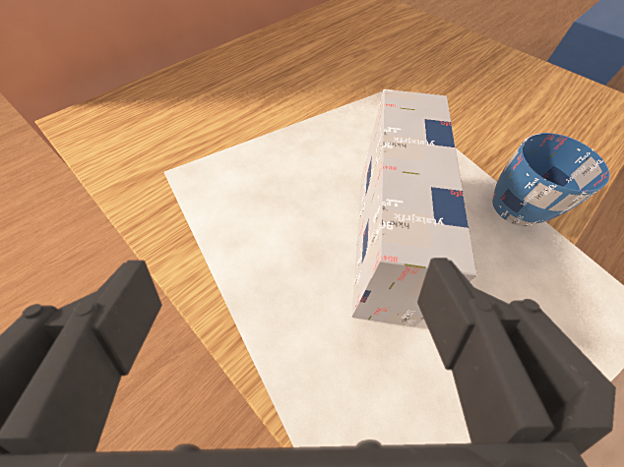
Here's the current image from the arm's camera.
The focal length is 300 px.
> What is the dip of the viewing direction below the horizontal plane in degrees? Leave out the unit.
58
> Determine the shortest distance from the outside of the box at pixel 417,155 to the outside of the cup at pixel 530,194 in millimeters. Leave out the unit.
88
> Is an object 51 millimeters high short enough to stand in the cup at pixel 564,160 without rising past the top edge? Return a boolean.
true
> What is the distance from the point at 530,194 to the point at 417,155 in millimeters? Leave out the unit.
152
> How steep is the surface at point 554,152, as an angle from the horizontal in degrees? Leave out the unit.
88
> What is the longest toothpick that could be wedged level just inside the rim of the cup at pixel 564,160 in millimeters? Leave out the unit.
78
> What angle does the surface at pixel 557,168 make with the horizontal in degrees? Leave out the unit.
84
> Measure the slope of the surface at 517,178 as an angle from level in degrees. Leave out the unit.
88
